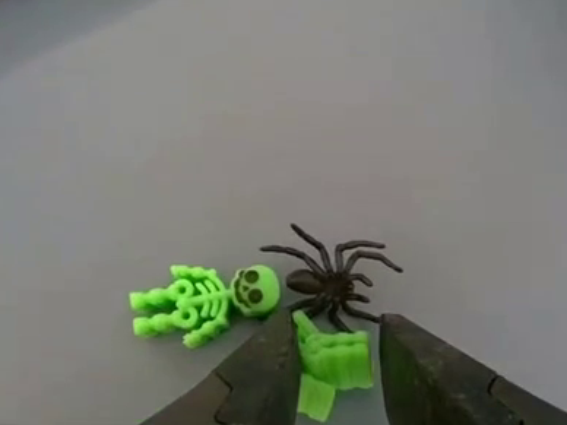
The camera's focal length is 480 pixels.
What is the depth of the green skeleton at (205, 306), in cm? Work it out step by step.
True span ≈ 3.3 cm
Edge pixels: (132, 306), (276, 306)
Span in the image = 276 − 132 = 144 px
Depth = focal length × true span / span in the image = 480 × 3.3 / 144 = 11.0 cm
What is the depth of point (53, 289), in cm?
10.9
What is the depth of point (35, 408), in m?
0.104
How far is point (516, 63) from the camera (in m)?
0.120
